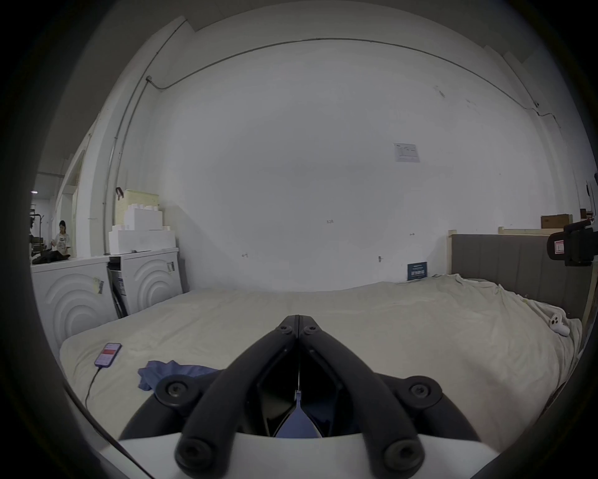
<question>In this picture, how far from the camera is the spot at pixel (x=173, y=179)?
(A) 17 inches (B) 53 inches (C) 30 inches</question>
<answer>(B) 53 inches</answer>
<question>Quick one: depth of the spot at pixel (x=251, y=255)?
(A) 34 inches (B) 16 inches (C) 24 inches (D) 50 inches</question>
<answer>(D) 50 inches</answer>
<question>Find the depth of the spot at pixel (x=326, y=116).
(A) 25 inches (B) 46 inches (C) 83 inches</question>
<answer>(B) 46 inches</answer>
